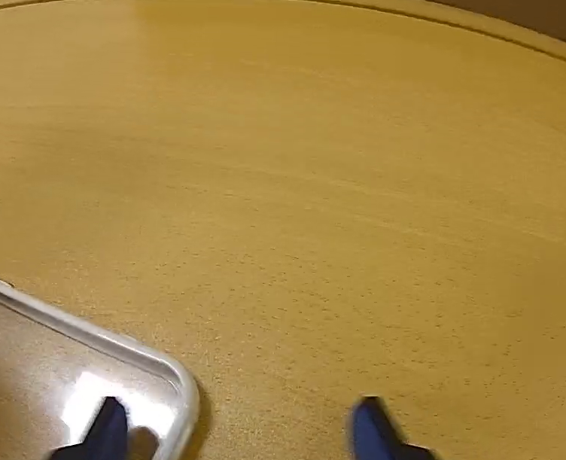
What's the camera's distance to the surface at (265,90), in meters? 0.229 meters
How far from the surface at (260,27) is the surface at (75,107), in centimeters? 12.5 centimeters
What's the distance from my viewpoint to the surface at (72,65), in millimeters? 265 millimeters
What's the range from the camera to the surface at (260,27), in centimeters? 27.7 centimeters
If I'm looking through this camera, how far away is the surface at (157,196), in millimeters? 186 millimeters
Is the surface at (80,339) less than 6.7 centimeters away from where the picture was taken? no
